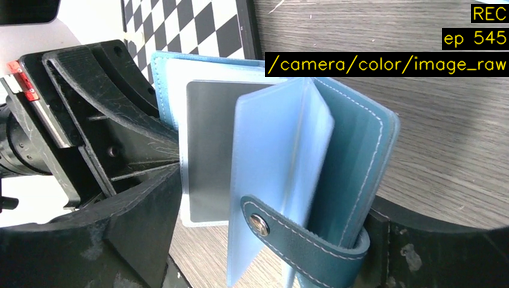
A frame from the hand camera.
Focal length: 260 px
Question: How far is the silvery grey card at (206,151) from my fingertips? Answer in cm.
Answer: The fingertips are 3.0 centimeters from the silvery grey card at (206,151).

